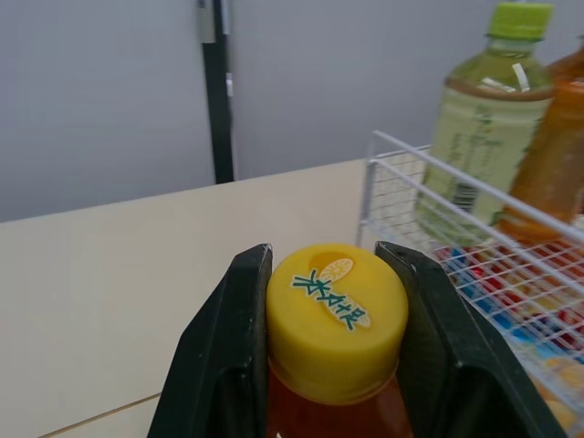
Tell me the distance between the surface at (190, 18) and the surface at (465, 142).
57.5 centimetres or so.
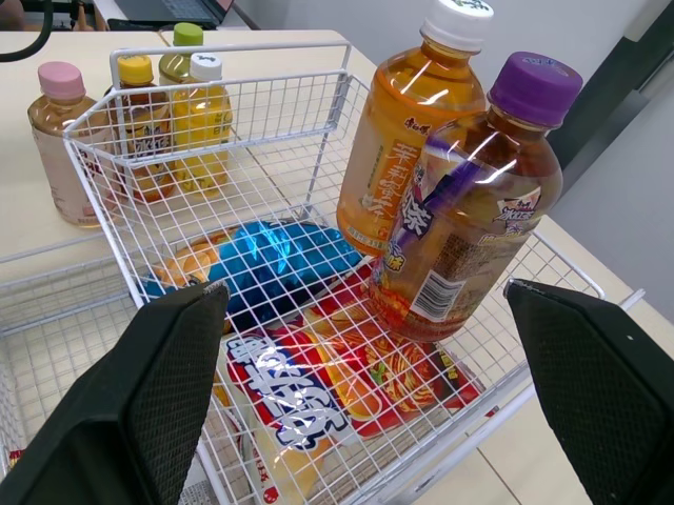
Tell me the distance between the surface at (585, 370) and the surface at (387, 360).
24.1 centimetres or so.
